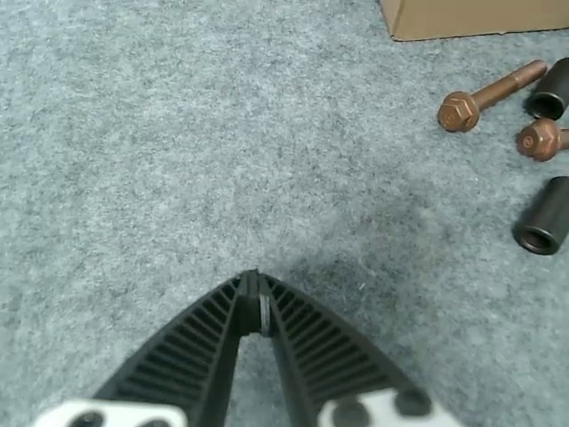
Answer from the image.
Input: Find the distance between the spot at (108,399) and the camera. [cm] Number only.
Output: 7.8
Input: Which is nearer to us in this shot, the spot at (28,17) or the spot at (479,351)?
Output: spot at (479,351)
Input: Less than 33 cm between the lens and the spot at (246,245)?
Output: Yes.
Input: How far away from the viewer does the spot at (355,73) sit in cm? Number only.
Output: 22.2
